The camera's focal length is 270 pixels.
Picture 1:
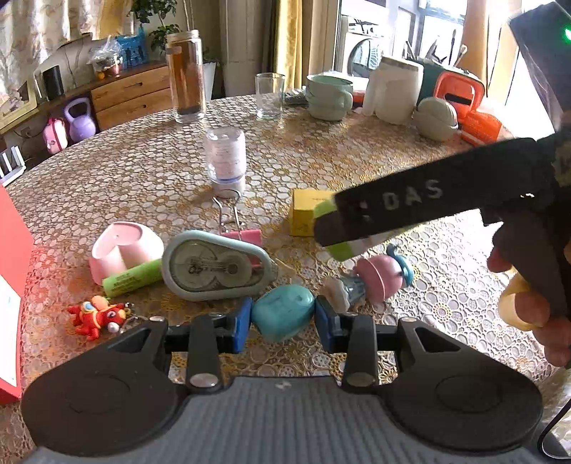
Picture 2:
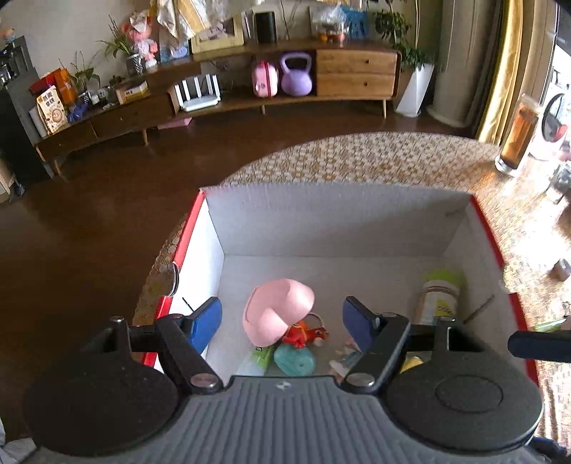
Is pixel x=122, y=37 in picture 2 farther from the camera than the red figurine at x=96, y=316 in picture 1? Yes.
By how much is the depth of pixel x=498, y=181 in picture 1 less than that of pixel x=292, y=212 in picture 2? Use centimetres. 20.3cm.
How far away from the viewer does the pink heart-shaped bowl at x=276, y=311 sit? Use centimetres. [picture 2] About 23.2cm.
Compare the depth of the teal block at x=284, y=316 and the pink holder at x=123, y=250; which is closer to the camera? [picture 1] The teal block.
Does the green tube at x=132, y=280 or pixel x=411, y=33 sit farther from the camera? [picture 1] Pixel x=411, y=33.
